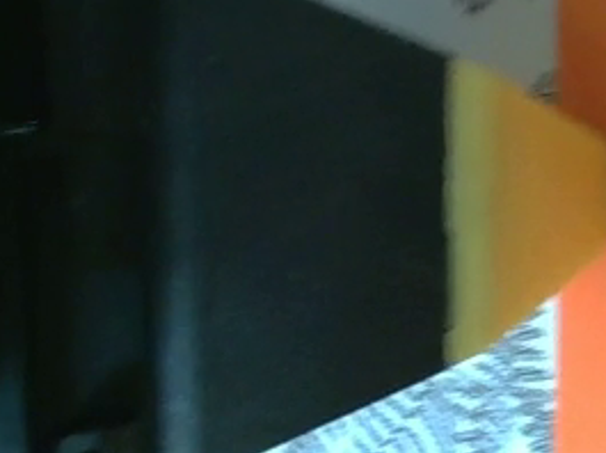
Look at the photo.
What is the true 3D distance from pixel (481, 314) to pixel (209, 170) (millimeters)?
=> 35
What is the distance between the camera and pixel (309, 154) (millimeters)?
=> 97
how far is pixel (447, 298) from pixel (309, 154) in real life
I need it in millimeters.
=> 23
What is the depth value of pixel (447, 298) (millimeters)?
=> 102
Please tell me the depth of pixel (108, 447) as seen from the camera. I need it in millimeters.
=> 105
